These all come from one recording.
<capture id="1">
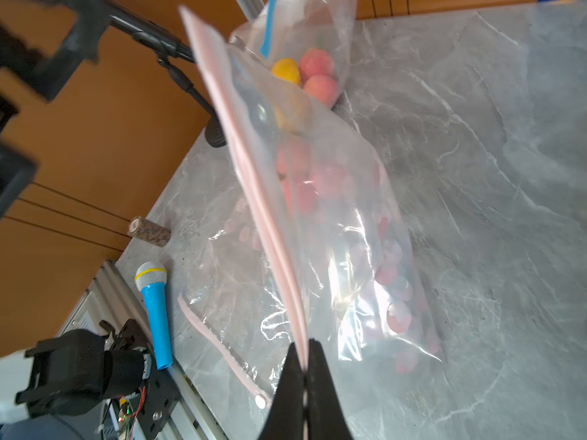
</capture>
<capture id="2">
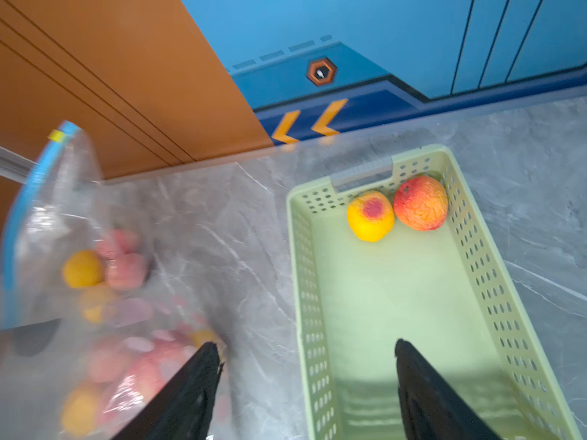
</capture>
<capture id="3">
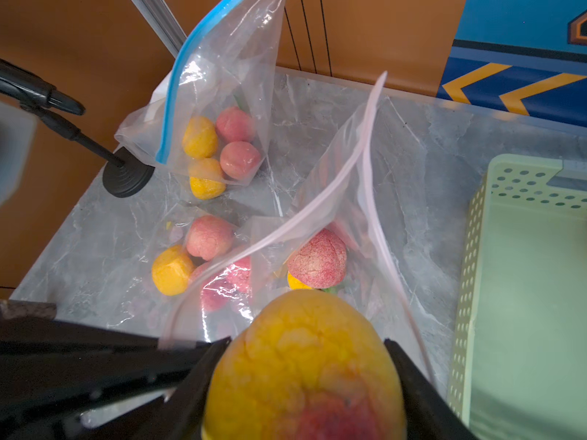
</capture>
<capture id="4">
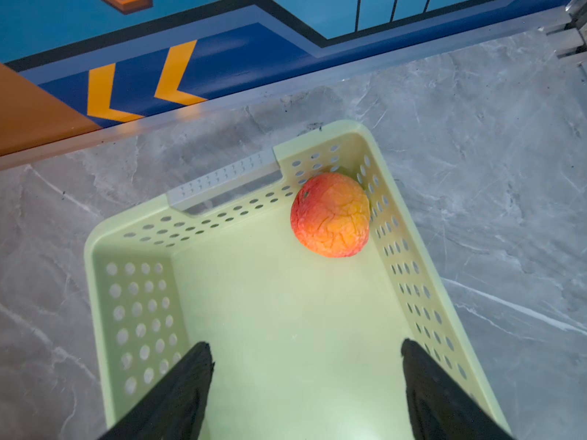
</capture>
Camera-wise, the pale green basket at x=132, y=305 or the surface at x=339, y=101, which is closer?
the pale green basket at x=132, y=305
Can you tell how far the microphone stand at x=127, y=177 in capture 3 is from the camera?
about 505 millimeters
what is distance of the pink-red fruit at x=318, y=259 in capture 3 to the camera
about 242 millimeters
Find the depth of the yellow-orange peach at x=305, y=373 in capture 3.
about 70 millimeters
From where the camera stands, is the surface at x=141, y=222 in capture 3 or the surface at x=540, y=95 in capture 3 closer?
the surface at x=540, y=95 in capture 3
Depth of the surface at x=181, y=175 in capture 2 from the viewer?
about 558 millimeters
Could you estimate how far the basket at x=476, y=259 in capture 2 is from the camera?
about 267 millimeters
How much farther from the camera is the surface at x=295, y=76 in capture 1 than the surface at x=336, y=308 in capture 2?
99 millimeters
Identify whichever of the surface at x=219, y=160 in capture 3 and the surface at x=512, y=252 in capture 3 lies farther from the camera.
the surface at x=219, y=160 in capture 3
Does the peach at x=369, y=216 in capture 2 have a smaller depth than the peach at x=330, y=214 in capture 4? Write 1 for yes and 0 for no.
0
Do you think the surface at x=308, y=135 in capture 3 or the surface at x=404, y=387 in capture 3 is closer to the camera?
the surface at x=404, y=387 in capture 3
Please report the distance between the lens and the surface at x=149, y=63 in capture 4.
about 254 millimeters
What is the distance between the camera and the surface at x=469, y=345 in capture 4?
about 132 millimeters
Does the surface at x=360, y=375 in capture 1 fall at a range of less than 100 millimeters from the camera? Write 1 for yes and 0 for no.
0
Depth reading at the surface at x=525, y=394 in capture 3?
about 252 millimeters
